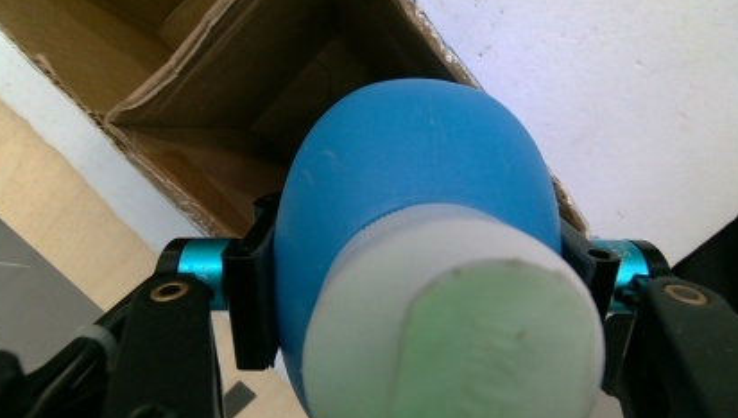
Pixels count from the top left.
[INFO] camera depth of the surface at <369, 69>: 0.272 metres
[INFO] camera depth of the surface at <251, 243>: 0.085 metres
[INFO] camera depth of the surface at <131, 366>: 0.055 metres
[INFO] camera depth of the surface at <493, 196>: 0.078 metres
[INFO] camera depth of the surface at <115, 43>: 0.183 metres
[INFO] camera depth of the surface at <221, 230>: 0.125 metres
